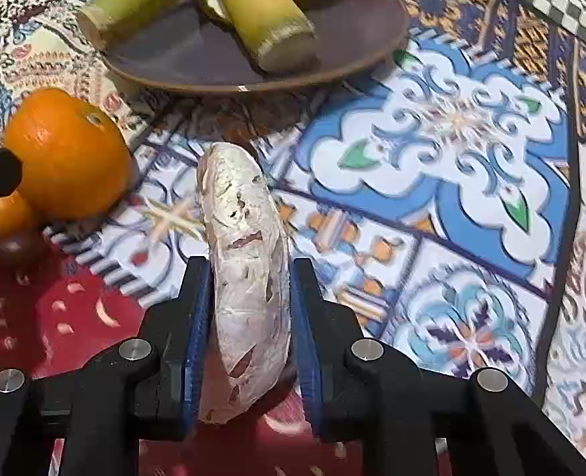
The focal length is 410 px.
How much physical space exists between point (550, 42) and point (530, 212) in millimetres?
154

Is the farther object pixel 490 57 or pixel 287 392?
pixel 490 57

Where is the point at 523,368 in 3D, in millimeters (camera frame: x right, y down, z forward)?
(88, 52, 135)

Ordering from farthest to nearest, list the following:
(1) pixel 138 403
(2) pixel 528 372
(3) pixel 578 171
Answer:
(3) pixel 578 171 > (2) pixel 528 372 > (1) pixel 138 403

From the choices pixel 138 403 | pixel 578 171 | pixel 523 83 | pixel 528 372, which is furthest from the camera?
pixel 523 83

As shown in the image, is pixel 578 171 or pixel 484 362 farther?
pixel 578 171

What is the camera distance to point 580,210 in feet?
0.540

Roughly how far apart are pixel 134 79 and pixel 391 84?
131mm

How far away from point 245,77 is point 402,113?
8.3 cm

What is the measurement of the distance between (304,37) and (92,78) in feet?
0.469

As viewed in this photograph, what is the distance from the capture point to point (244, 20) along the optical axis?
0.195 meters

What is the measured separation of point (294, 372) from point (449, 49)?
7.58 inches

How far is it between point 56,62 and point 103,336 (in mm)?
207

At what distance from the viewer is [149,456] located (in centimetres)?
12.4

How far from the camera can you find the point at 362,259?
15.9cm

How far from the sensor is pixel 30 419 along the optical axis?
0.060m

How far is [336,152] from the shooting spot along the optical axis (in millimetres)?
184

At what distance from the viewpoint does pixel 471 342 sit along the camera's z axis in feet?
0.457

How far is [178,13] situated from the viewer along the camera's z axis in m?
0.253

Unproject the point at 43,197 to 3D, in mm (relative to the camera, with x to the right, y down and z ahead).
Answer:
(-106, -14, 155)

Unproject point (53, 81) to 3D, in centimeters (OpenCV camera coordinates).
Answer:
(-16.2, -10.3, 23.3)

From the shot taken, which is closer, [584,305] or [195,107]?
[584,305]

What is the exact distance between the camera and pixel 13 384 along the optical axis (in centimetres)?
6.2
